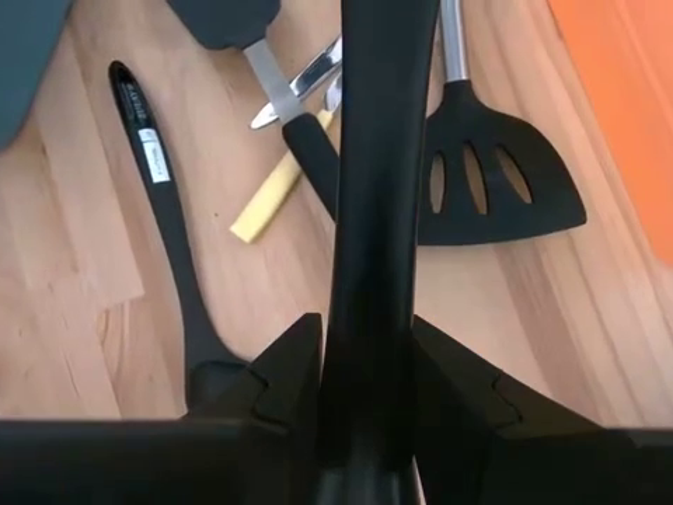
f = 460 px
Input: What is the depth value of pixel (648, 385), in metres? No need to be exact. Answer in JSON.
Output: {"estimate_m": 0.31}
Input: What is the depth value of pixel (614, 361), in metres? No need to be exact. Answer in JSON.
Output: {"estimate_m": 0.31}
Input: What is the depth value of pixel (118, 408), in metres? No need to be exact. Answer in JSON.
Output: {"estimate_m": 0.33}
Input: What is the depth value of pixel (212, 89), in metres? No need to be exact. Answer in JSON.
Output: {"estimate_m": 0.34}
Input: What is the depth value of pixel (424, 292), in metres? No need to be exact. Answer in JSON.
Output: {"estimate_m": 0.32}
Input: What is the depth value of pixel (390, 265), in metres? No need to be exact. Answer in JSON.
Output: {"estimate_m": 0.09}
